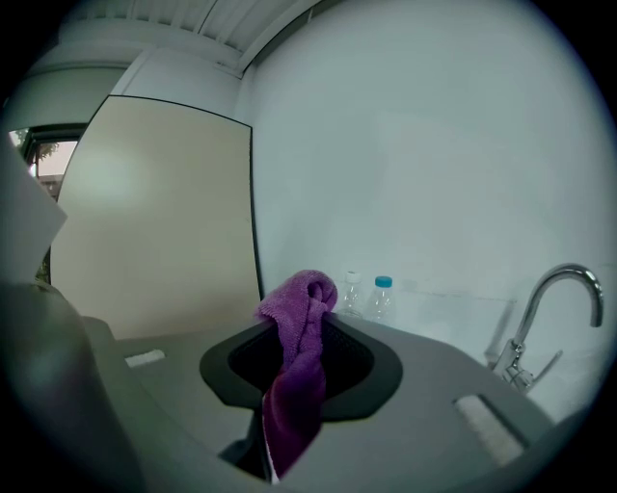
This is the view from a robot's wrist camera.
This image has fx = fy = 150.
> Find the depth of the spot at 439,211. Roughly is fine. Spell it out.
Twenty-three centimetres
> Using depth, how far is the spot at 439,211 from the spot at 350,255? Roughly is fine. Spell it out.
Twenty-three centimetres
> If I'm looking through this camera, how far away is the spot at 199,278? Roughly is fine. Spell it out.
Forty-nine centimetres
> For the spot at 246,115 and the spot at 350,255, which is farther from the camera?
The spot at 246,115
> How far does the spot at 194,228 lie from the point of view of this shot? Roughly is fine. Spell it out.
Fifty centimetres
